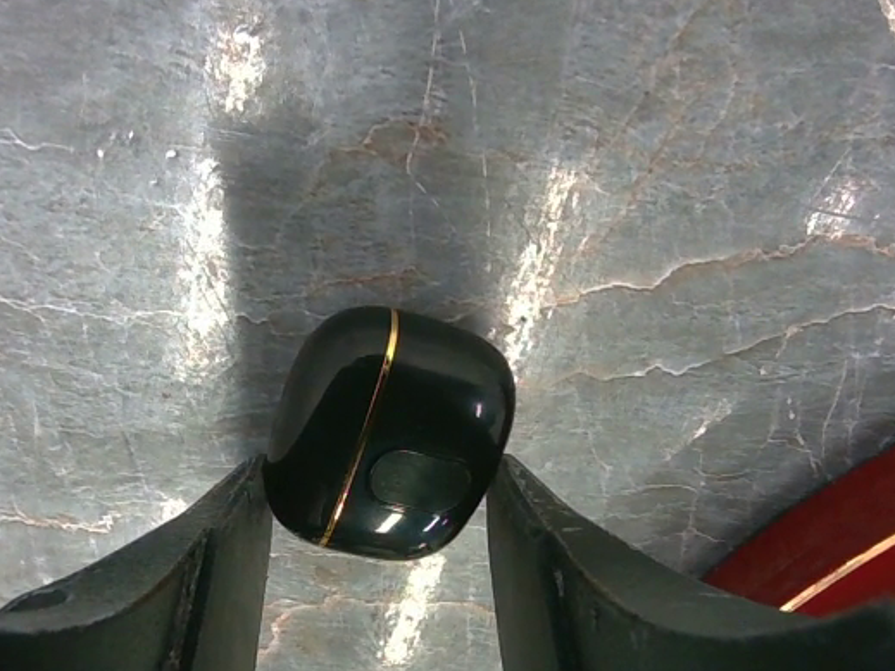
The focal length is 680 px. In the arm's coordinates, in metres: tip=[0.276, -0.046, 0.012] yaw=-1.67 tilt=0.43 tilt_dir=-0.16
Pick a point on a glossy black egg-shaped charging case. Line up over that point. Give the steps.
Glossy black egg-shaped charging case: at (392, 423)
Going straight down, the gripper lands at: (381, 471)
Error right in the image ≈ 0.002 m
Error up in the image ≈ 0.022 m
Image right, in the arm's axes = (cos(yaw), sin(yaw)) = (cos(-1.67), sin(-1.67)) = (-0.099, -0.995)
Image up, in the arm's axes = (-sin(yaw), cos(yaw)) = (0.995, -0.099)
Move = error right · image right + error up · image up = 0.002 · (-0.099, -0.995) + 0.022 · (0.995, -0.099) = (0.022, -0.004) m
Target = tip + move = (0.276, -0.046) + (0.022, -0.004) = (0.298, -0.050) m
Distance to move = √(0.022² + (-0.004)²) = 0.022 m
Lined up before moving (within 0.02 m)? 0.022 ≥ 0.02, so no
